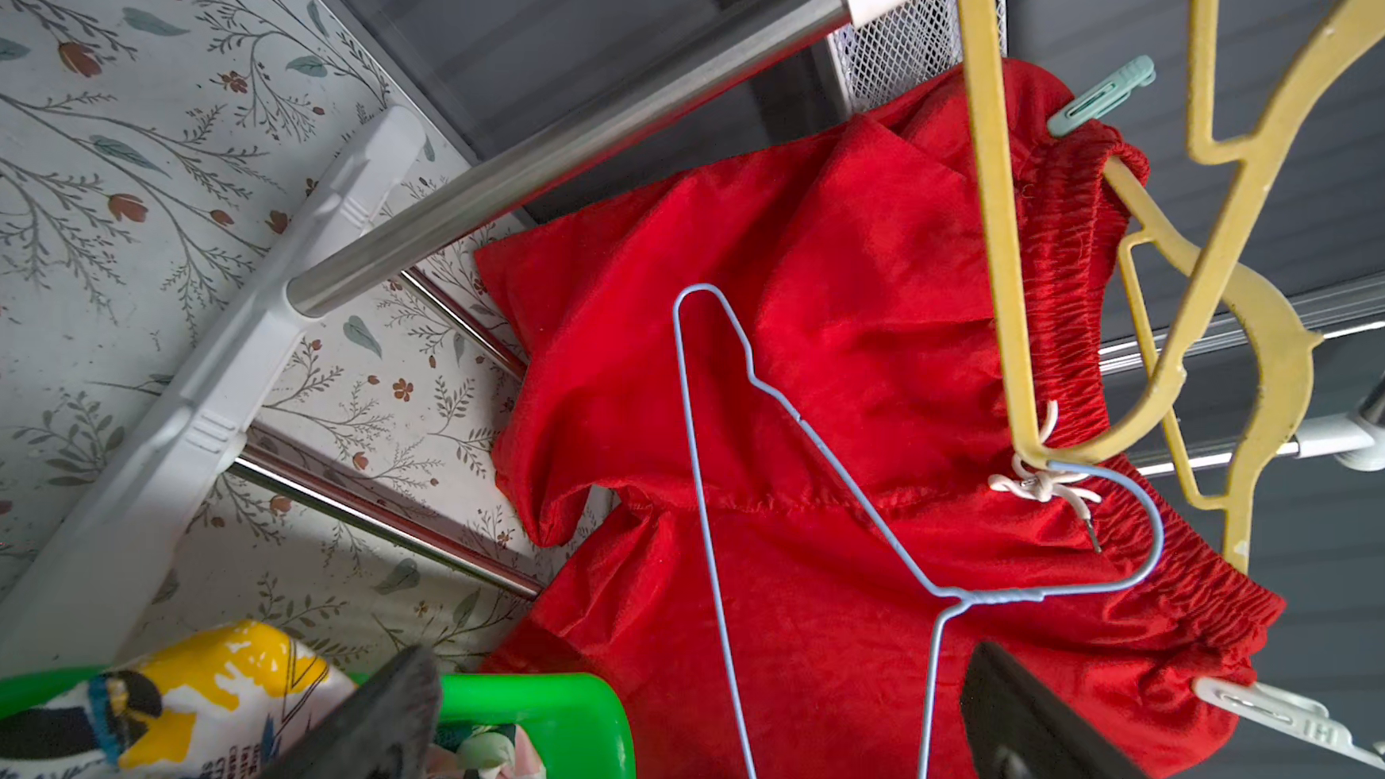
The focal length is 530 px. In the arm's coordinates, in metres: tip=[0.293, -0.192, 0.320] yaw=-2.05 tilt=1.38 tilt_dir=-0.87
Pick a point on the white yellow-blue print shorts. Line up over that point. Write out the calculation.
White yellow-blue print shorts: at (208, 684)
Where the gripper would land: (186, 730)
Offset right in the picture: about 0.001 m
Offset up in the picture: about 0.012 m
Picture right, in the arm's axes = (cos(yaw), sin(yaw)) = (cos(-2.05), sin(-2.05)) = (-0.461, -0.887)
Picture up, in the arm's axes = (-sin(yaw), cos(yaw)) = (0.887, -0.461)
Move = offset right * picture right + offset up * picture up = 0.001 * (-0.461, -0.887) + 0.012 * (0.887, -0.461) = (0.010, -0.006) m
Goal = tip + move = (0.293, -0.192) + (0.010, -0.006) = (0.303, -0.198) m
Length of the move = sqrt(0.010^2 + (-0.006)^2) = 0.012 m
Lined up already (within 0.02 m)? 0.012 < 0.02, so yes
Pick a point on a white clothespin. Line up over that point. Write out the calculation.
White clothespin: at (1297, 725)
Where the gripper would land: (186, 730)
Offset right in the picture: about 0.330 m
Offset up in the picture: about 0.015 m
Picture right, in the arm's axes = (cos(yaw), sin(yaw)) = (cos(-2.05), sin(-2.05)) = (-0.461, -0.887)
Picture up, in the arm's axes = (-sin(yaw), cos(yaw)) = (0.887, -0.461)
Move = offset right * picture right + offset up * picture up = 0.330 * (-0.461, -0.887) + 0.015 * (0.887, -0.461) = (-0.139, -0.300) m
Goal = tip + move = (0.293, -0.192) + (-0.139, -0.300) = (0.154, -0.492) m
Length of the move = sqrt((-0.139)^2 + (-0.300)^2) = 0.331 m
Lined up already (within 0.02 m)? 0.331 >= 0.02, so no
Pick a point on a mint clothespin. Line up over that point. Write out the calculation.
Mint clothespin: at (1105, 97)
Where the gripper would land: (186, 730)
Offset right in the picture: about 0.149 m
Offset up in the picture: about 0.290 m
Picture right, in the arm's axes = (cos(yaw), sin(yaw)) = (cos(-2.05), sin(-2.05)) = (-0.461, -0.887)
Picture up, in the arm's axes = (-sin(yaw), cos(yaw)) = (0.887, -0.461)
Move = offset right * picture right + offset up * picture up = 0.149 * (-0.461, -0.887) + 0.290 * (0.887, -0.461) = (0.189, -0.266) m
Goal = tip + move = (0.293, -0.192) + (0.189, -0.266) = (0.482, -0.458) m
Length of the move = sqrt(0.189^2 + (-0.266)^2) = 0.326 m
Lined up already (within 0.02 m)? 0.326 >= 0.02, so no
